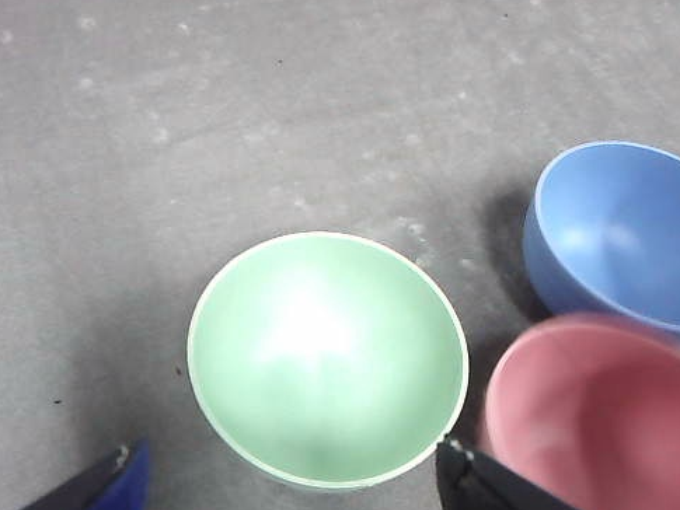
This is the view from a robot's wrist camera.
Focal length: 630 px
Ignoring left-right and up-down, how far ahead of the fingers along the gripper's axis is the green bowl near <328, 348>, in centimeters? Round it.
Around 27 cm to go.

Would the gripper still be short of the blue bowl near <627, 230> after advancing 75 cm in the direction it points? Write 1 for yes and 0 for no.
0

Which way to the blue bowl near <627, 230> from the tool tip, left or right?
Hmm, right.

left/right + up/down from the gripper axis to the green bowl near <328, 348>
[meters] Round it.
You'd move 0.02 m right and 0.09 m down.

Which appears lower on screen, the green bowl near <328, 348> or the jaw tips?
In the 2D image, the jaw tips appear lower than the green bowl near <328, 348>.

